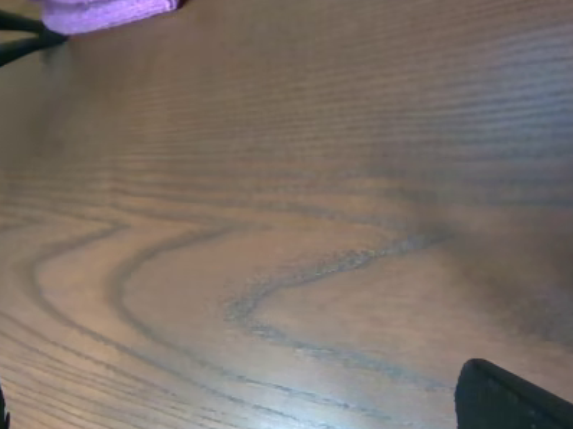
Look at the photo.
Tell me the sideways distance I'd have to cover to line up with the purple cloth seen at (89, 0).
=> Roughly 0.100 meters to the left for the purple cloth seen at (89, 0).
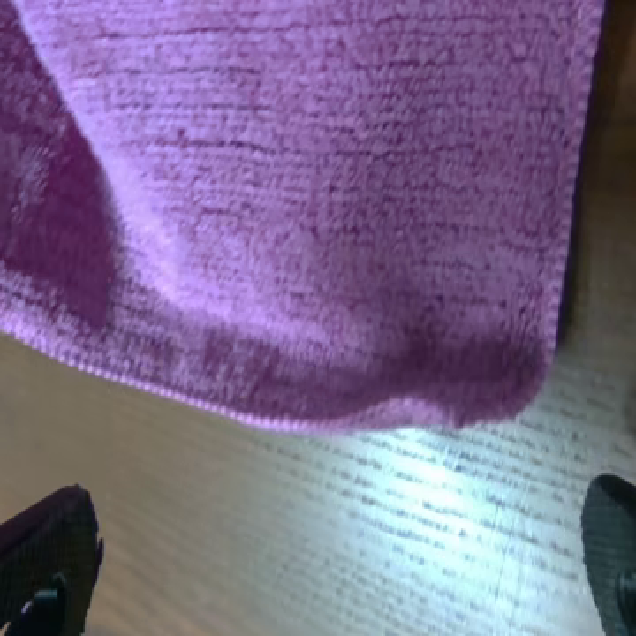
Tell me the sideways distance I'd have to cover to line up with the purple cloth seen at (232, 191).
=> Roughly 0.021 meters to the left for the purple cloth seen at (232, 191).
